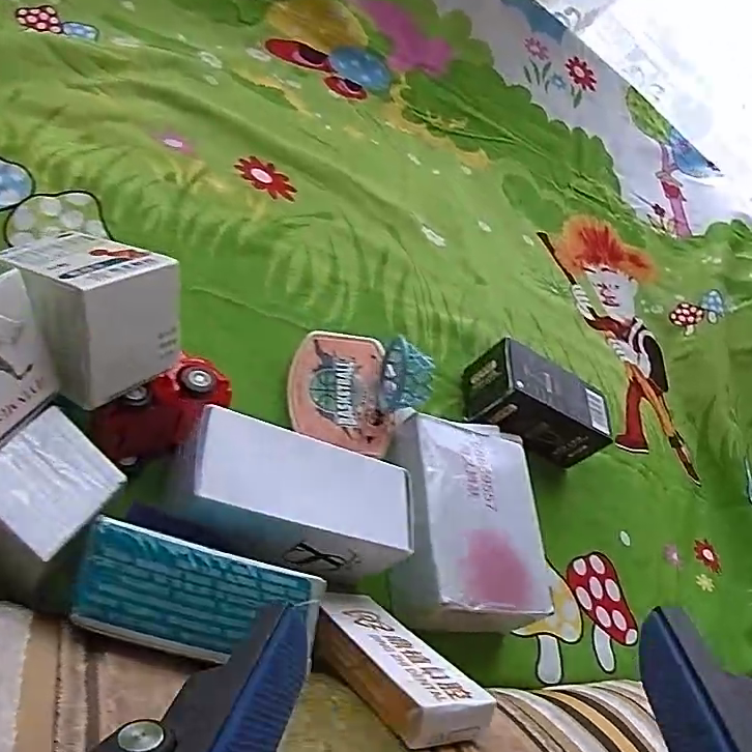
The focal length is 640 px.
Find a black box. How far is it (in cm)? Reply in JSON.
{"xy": [523, 394], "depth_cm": 32.8}
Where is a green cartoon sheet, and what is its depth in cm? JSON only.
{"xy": [212, 52], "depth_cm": 36.3}
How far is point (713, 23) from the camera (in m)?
0.573
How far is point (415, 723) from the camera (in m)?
0.172
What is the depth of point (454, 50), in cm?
51.2
